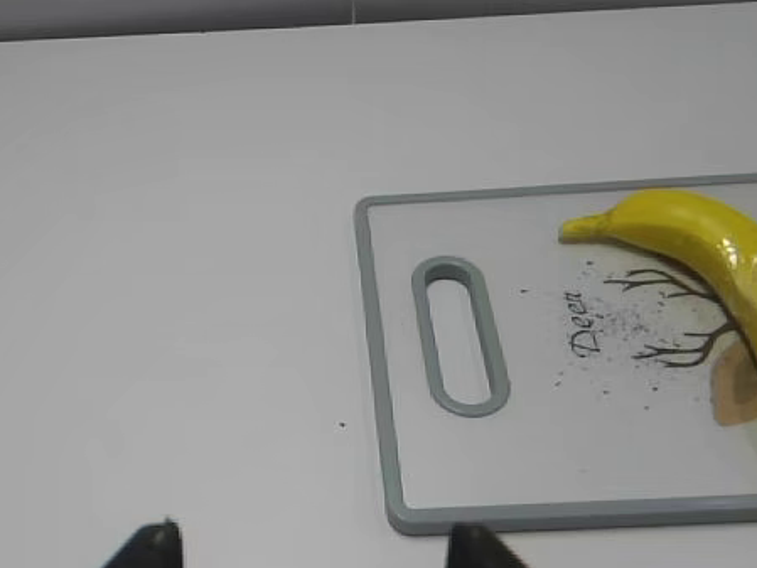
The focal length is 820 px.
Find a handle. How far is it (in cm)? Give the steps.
Position in the image: (445, 267)
Endpoints: (423, 344), (497, 328)
Size in pixels = √((497 - 423)² + (344 - 328)²) = 76 px
True size ≈ 4.1 cm
Distance from the camera = focal length × true size / size in pixels = 820 × 4.1 / 76 = 44.2 cm
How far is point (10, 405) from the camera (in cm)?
42.7
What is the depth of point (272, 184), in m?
0.53
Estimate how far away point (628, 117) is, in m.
0.56
